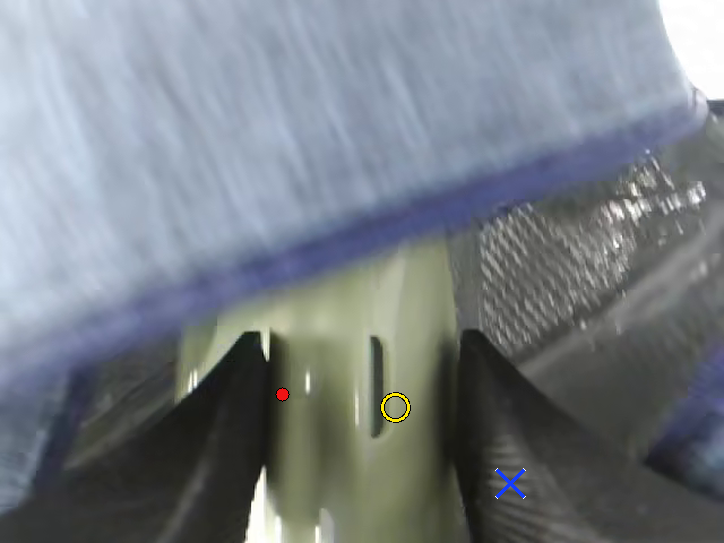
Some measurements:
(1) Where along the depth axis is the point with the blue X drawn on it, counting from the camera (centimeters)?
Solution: 7.7
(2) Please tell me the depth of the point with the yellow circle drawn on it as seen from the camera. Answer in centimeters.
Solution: 9.1
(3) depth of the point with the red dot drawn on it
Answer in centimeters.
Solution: 10.1
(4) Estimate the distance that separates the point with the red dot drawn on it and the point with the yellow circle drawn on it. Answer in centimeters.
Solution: 2.3
